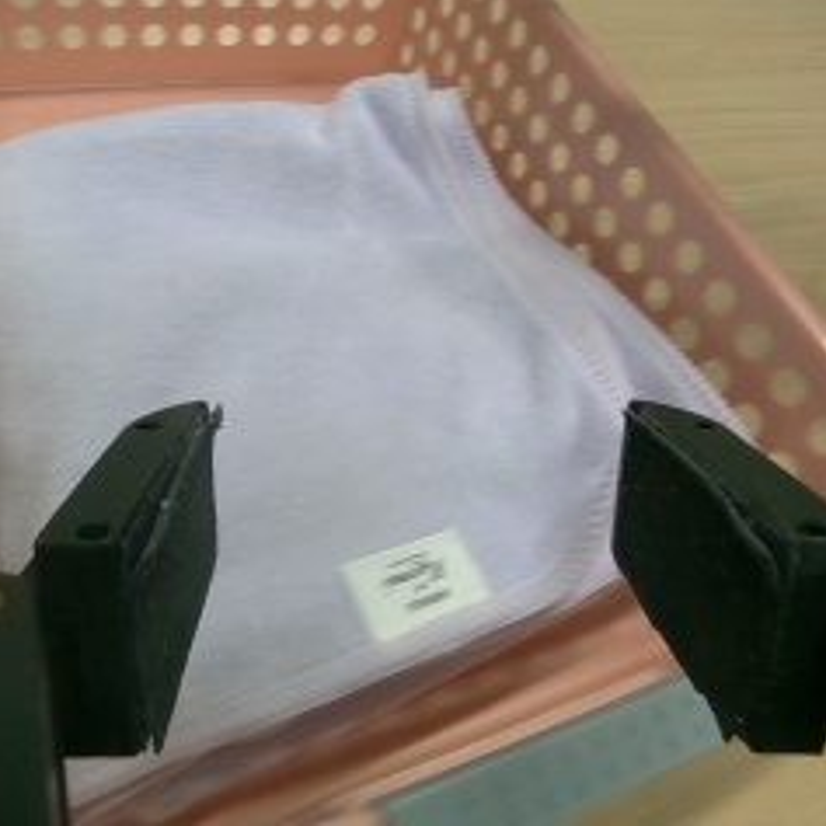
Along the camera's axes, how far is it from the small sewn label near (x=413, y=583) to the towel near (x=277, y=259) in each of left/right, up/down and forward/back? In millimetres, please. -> left: 34 mm, then up: 81 mm, then forward: 53 mm
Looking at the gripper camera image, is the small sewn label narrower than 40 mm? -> yes
